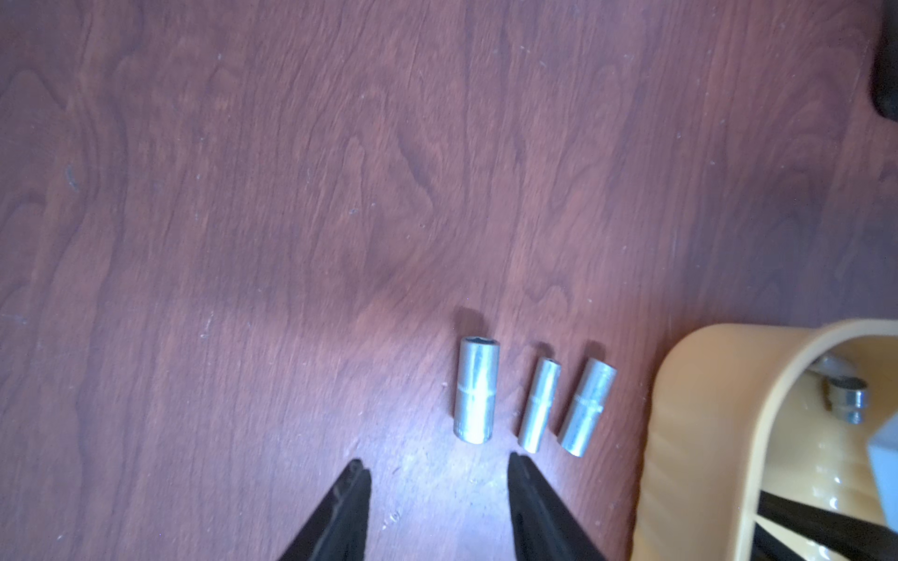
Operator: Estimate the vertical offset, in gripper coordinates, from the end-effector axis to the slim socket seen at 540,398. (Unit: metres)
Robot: 0.037 metres down
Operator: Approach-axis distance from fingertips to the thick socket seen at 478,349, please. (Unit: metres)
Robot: ~0.060 metres
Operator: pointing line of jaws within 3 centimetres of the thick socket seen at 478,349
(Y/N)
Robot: Y
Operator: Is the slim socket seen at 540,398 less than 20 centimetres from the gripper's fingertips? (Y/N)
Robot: Y
